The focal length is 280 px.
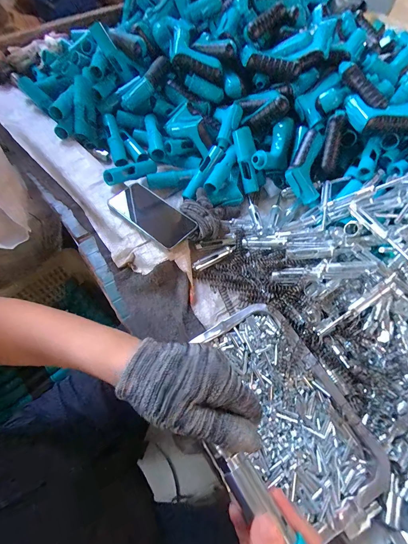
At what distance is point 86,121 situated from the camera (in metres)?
0.61

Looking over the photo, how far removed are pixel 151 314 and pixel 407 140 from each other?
1.901 feet

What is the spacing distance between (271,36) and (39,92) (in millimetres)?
522

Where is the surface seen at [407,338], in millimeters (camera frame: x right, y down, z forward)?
(292, 96, 400)

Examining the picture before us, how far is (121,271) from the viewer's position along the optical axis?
0.48m

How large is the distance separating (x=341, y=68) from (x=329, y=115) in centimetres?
9.0

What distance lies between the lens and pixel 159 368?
0.23 metres

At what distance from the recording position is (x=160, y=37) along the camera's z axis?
630mm

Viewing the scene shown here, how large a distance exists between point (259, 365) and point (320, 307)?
12.8cm

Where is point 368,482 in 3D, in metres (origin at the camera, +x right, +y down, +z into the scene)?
(0.189, 0.242, 0.322)

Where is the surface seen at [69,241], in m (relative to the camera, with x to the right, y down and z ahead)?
(-0.418, -0.095, 0.869)

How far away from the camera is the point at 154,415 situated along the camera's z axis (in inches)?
8.60

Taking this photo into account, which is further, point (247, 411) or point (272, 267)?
point (272, 267)

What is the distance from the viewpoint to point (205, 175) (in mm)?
547

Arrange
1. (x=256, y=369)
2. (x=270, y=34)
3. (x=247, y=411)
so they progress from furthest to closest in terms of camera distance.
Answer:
1. (x=270, y=34)
2. (x=256, y=369)
3. (x=247, y=411)

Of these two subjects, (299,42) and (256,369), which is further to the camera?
(299,42)

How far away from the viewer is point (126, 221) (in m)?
0.48

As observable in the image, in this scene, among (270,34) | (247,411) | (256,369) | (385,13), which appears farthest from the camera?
(385,13)

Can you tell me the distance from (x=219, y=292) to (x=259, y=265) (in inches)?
3.20

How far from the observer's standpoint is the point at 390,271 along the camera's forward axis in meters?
0.42

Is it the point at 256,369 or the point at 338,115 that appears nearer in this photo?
the point at 256,369

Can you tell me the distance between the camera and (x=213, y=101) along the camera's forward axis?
61.2cm

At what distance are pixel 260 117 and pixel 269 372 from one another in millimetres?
486
